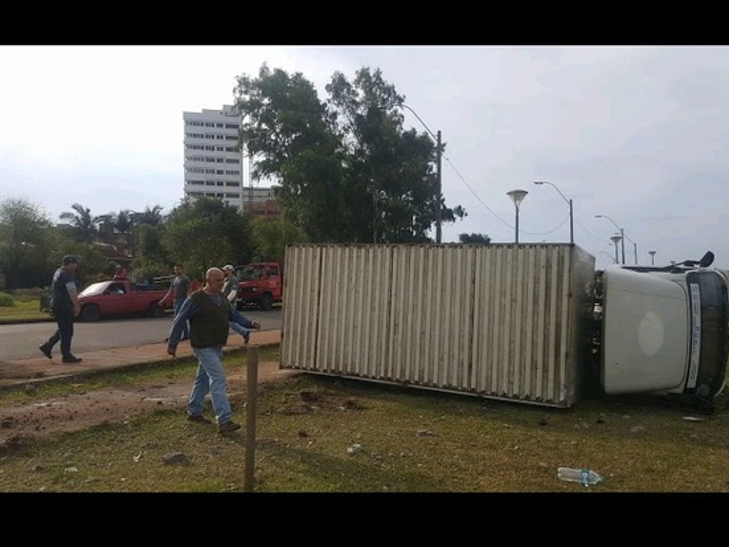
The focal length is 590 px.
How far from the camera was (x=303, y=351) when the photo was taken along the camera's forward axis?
971 centimetres

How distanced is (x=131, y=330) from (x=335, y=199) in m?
20.9

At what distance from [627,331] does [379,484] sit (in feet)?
15.3

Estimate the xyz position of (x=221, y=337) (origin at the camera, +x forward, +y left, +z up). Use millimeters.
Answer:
(6424, 1544, -686)

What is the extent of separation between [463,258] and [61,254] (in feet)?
140

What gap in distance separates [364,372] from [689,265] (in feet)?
17.2

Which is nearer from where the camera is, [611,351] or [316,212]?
[611,351]

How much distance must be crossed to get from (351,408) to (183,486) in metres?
3.42

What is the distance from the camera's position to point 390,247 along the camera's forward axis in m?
9.09

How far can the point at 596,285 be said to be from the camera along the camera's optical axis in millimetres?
9176

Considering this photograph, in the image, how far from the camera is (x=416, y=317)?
8723mm

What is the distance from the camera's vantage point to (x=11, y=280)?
45909mm

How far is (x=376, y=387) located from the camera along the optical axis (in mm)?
9208

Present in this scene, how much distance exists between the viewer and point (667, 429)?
693cm

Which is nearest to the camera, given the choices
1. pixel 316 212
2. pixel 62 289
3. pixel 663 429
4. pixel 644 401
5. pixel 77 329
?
pixel 663 429

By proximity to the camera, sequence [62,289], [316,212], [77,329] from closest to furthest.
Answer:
[62,289] < [77,329] < [316,212]

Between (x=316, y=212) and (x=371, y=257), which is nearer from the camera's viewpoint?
(x=371, y=257)

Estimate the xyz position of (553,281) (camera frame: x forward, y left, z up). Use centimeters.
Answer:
(771, -247, -10)

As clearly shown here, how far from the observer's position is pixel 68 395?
26.6 ft

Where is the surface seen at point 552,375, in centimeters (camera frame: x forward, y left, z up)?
(766, -244, -132)

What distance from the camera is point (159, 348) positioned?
1267 centimetres

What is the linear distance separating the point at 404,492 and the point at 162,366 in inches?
282

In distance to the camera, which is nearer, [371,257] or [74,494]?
[74,494]
